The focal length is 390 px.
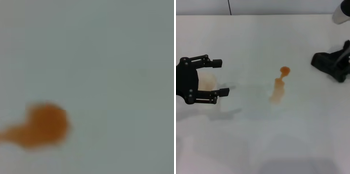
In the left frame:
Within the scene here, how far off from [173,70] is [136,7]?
0.201 feet

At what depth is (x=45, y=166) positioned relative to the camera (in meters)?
0.243

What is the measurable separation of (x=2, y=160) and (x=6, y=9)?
11.7 cm

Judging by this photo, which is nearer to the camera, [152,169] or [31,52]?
[152,169]

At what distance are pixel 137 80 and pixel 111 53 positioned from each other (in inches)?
1.11

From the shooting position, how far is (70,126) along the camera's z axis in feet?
0.839

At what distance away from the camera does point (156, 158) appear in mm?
246

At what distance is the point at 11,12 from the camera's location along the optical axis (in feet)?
0.978

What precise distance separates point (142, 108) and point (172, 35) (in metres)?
0.066

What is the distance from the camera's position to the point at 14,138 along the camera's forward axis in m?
0.252

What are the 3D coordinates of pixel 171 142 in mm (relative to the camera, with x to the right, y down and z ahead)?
(55, 36, 251)

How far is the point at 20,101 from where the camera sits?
0.264 meters

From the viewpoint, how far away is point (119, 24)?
0.295 meters

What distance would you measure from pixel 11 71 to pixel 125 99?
3.22 inches

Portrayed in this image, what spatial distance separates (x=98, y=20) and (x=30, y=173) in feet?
0.412

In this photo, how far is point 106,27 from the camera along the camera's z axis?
29.4 cm

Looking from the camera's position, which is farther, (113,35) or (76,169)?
(113,35)

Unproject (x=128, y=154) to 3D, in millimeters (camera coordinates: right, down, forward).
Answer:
(26, 43, 247)

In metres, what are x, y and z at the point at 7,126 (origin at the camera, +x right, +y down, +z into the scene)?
(-0.051, 0.026, 0.256)

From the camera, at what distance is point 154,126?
0.840ft
